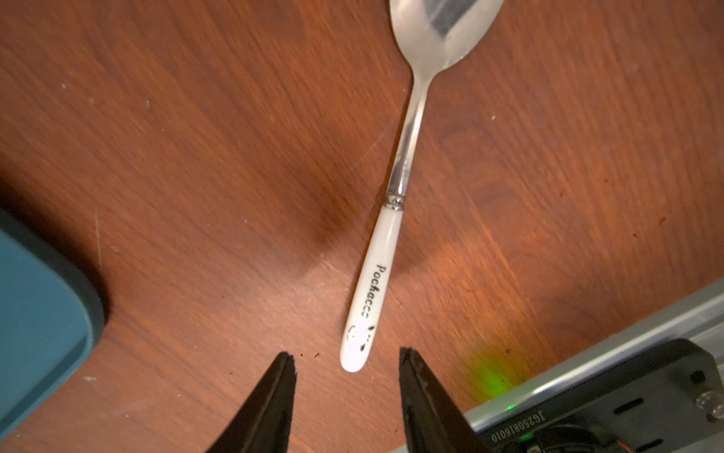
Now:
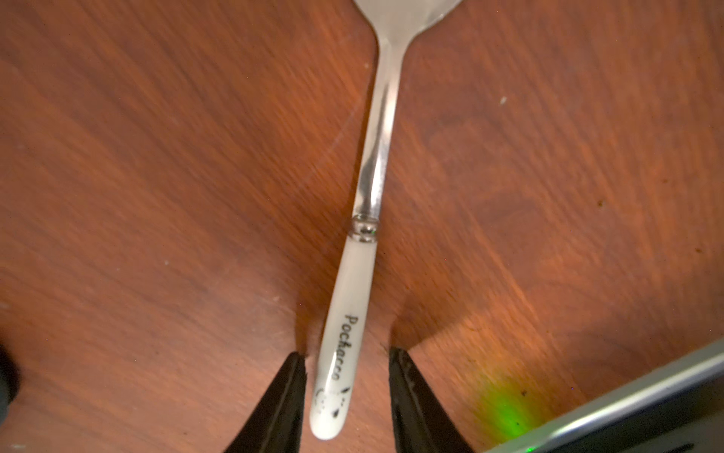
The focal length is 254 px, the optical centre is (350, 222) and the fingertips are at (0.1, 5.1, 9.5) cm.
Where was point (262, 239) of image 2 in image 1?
[318, 207]
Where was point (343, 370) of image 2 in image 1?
[371, 310]
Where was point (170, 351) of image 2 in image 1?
[234, 296]
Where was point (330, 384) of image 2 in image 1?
[360, 321]
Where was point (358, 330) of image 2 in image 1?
[385, 278]
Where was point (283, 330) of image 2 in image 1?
[323, 282]
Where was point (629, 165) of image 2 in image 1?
[580, 168]
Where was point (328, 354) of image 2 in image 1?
[361, 295]
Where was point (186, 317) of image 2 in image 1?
[251, 266]
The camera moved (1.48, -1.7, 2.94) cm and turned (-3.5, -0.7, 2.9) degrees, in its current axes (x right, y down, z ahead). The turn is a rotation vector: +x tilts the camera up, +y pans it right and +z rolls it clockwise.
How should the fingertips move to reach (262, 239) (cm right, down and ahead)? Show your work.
Match in image 1: (318, 207)
Lens distortion: small
Corrected for the turn = (318, 207) rotated by (3.5, 0.7, -2.9) degrees = (320, 193)
Shift in x = 320 - 262 = 58 px
Pixels from centre = 320 - 350 = -30 px
Depth = (focal length · move right - pixels from centre · move ahead) / shift = (254 · 1.48 - (-30) · 2.94) / 58 = (375.92 - (-88.2)) / 58 = 464.12 / 58 = 8.0 cm
Right of the camera = (x - centre x) · depth / focal length = (262 - 350) · 8.0 / 254 = -2.8 cm
Down from the camera = (y - centre y) · depth / focal length = (239 - 222) · 8.0 / 254 = 0.5 cm
From the fingertips = (right, down, depth) - fingertips = (-2.8, 0.5, 8.0) - (0.1, 5.1, 9.5) = (-2.9, -4.6, -1.5) cm
Between the fingers? no
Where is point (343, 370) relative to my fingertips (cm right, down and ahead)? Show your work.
Match in image 1: (371, 310)
Lens distortion: small
Corrected for the turn = (371, 310) rotated by (3.5, 0.7, -2.9) degrees = (378, 292)
Shift in y = 292 - 370 = -78 px
Pixels from centre = 292 - 222 = 70 px
Depth = (focal length · move down - pixels from centre · move ahead) / shift = (254 · (-1.7) - 70 · 2.94) / (-78) = (-431.8 - 205.8) / (-78) = -637.6 / (-78) = 8.2 cm
Right of the camera ≈ -0.2 cm
Down from the camera ≈ 4.5 cm
From the fingertips = (right, down, depth) - fingertips = (-0.2, 4.5, 8.2) - (0.1, 5.1, 9.5) = (-0.3, -0.6, -1.3) cm
Between the fingers? maybe
